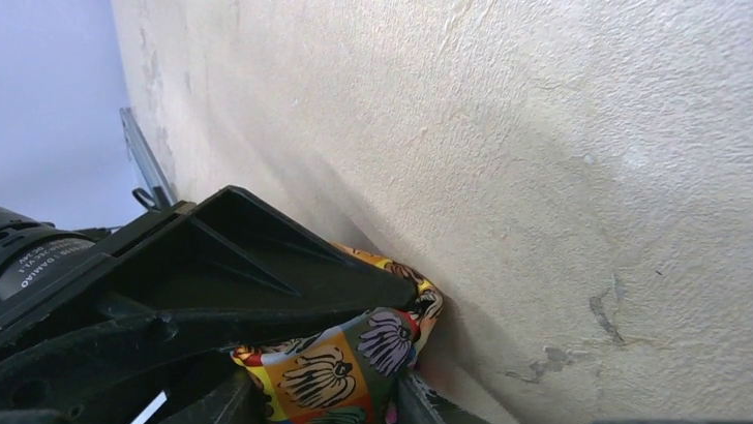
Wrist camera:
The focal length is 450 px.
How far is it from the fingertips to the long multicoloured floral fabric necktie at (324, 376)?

~2.3 cm.

